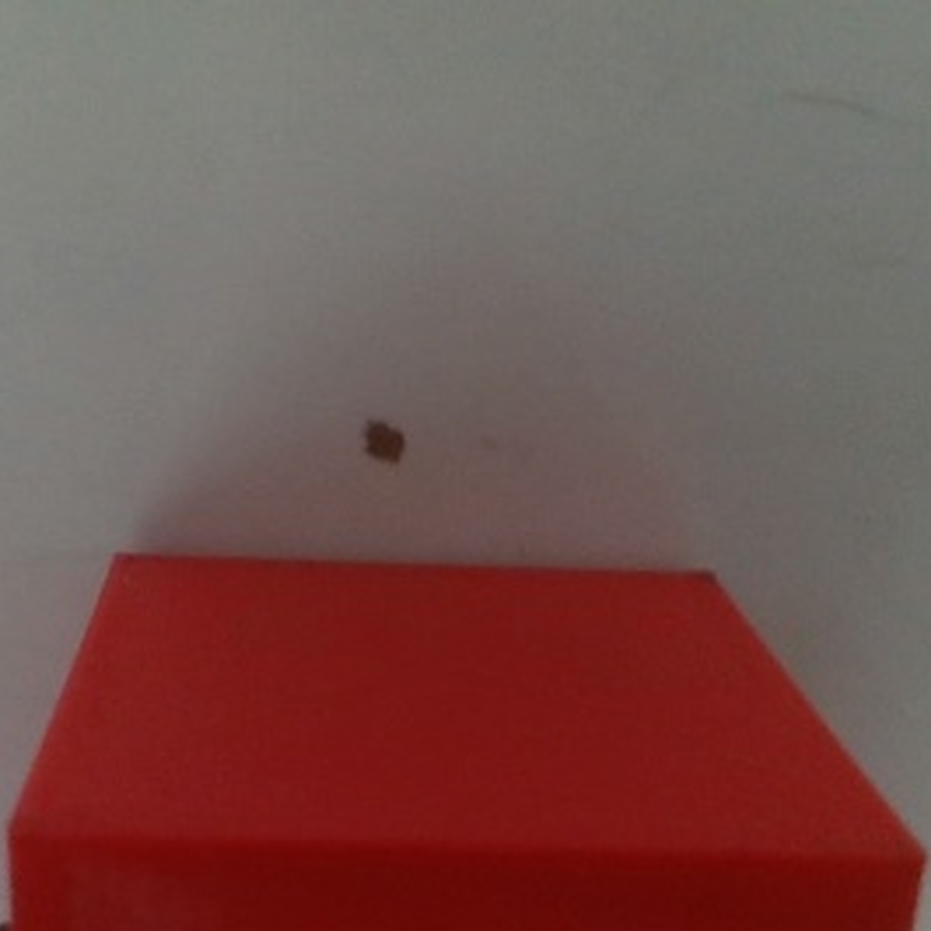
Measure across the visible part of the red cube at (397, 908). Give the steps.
Physical span ≈ 4.8 cm
Opposite edges: (12, 908), (915, 908)
Span in the image = 915 − 12 = 903 px
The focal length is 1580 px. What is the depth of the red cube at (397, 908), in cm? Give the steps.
Distance from the camera = focal length × physical span / span in the image = 1580 × 4.8 / 903 = 8.4 cm
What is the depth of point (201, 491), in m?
0.13
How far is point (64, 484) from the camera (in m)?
0.13
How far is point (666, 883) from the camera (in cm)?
8.1
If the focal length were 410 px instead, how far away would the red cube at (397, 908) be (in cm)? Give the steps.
Distance from the camera = focal length × physical span / span in the image = 410 × 4.8 / 903 = 2.2 cm
